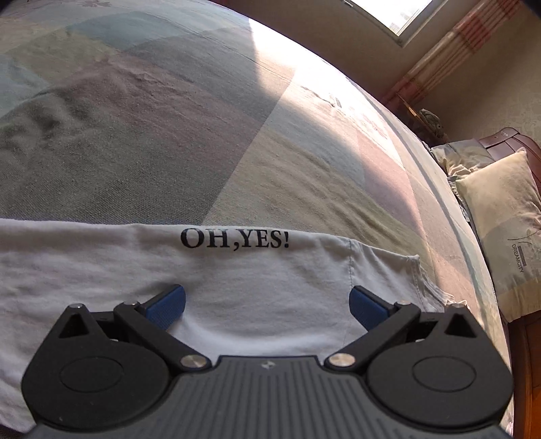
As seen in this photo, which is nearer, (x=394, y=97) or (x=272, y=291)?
(x=272, y=291)

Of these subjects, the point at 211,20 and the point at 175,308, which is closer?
the point at 175,308

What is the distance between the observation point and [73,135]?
0.153m

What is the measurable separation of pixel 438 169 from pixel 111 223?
127.3 cm

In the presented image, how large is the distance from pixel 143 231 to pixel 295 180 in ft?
0.554

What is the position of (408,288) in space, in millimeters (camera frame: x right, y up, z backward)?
(180, -77, -281)

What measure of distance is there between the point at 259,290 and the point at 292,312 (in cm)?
3.0

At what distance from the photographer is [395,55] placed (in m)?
1.545

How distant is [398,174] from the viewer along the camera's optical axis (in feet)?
1.605

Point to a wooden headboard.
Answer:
(514, 138)

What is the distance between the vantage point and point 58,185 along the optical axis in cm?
13.1

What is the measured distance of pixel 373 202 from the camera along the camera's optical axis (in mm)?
342

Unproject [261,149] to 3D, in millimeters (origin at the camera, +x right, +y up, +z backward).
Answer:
(-7, 87, -266)

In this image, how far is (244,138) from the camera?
26.1 cm

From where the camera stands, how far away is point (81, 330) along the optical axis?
0.069 m

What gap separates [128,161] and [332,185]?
0.232 m

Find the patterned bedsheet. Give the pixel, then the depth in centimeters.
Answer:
(169, 118), 21.9 centimeters

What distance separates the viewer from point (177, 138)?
8.31 inches

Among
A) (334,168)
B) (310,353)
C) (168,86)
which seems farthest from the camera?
(334,168)
